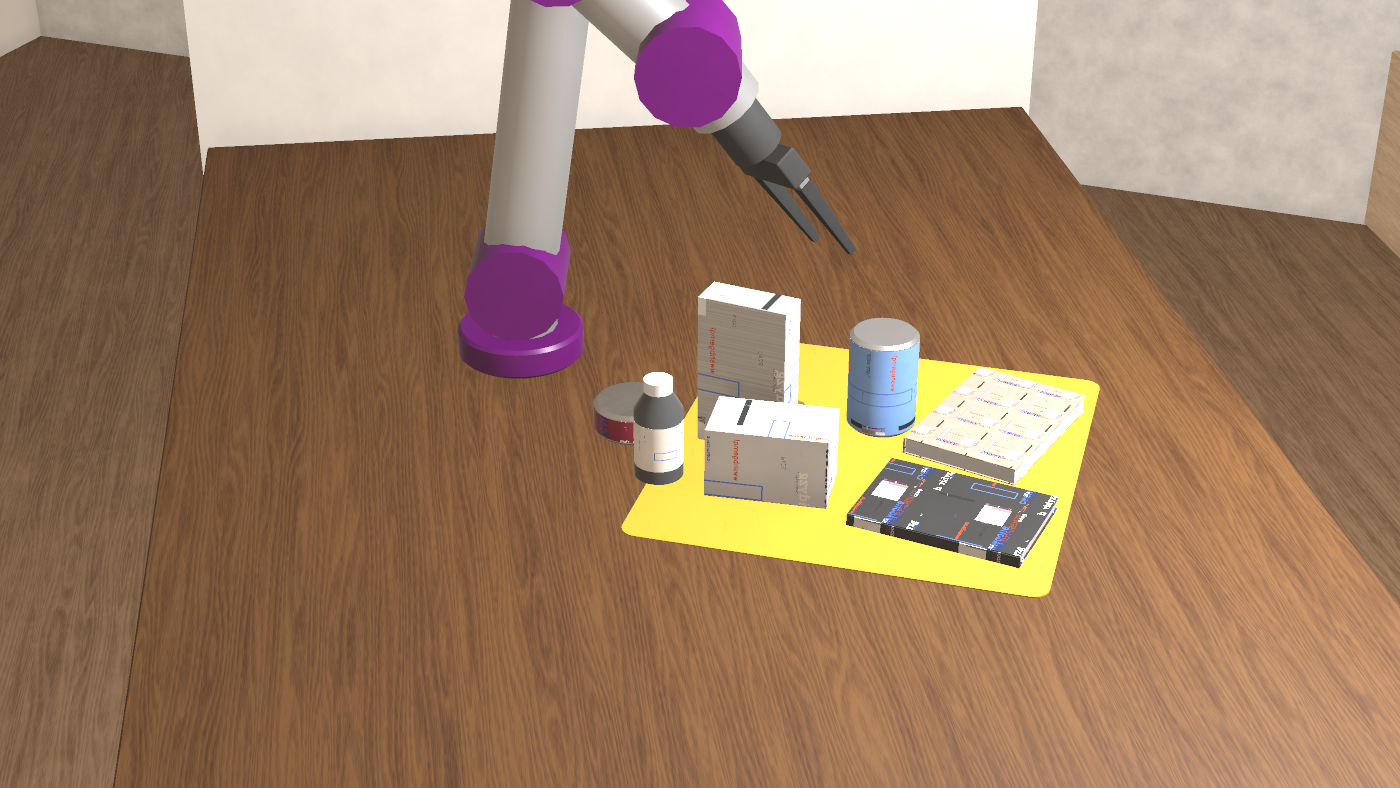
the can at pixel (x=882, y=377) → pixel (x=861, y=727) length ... 0.5 meters
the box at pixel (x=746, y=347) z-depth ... 2.2 meters
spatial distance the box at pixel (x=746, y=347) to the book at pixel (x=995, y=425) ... 0.3 meters
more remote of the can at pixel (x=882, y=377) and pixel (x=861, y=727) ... the can at pixel (x=882, y=377)
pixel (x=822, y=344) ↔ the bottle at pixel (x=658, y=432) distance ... 0.4 meters
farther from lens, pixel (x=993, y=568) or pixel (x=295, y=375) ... pixel (x=295, y=375)
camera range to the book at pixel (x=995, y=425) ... 2.3 meters
